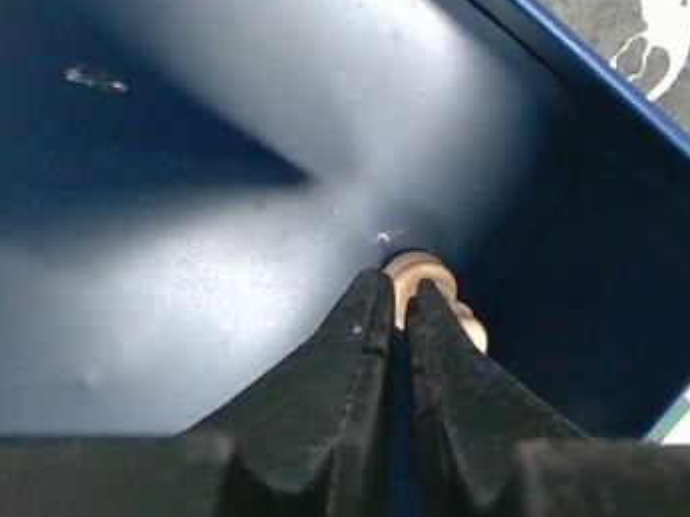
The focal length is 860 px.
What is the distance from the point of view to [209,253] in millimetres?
165

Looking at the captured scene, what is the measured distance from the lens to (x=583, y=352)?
0.154 meters

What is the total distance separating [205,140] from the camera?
6.07 inches

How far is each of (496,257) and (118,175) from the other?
0.079m

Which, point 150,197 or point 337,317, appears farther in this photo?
point 150,197

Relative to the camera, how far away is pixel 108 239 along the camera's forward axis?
0.158 metres

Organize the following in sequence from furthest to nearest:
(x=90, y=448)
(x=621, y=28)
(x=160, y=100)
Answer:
(x=621, y=28) > (x=160, y=100) > (x=90, y=448)

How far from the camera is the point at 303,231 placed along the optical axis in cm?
16.8

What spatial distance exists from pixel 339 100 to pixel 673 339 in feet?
0.235

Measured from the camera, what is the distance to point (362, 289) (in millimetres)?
134

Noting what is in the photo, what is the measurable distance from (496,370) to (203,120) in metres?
0.078

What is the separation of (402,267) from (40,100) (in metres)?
0.075

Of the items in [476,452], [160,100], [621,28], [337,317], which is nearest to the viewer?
[476,452]

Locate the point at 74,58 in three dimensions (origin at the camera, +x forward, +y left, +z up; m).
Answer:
(0.141, 0.044, 0.033)

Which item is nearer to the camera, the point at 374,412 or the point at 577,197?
the point at 374,412

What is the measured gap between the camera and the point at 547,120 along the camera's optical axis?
0.171 meters

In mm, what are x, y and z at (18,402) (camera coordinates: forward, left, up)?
(168, 61, -27)

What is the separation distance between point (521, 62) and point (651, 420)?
0.232ft

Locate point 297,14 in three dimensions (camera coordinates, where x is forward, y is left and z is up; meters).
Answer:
(0.148, 0.008, 0.042)

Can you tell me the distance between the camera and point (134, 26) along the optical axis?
0.141 meters

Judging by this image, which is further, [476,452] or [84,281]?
[84,281]

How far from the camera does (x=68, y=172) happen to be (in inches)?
5.91

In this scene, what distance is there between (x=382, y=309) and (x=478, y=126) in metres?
0.058
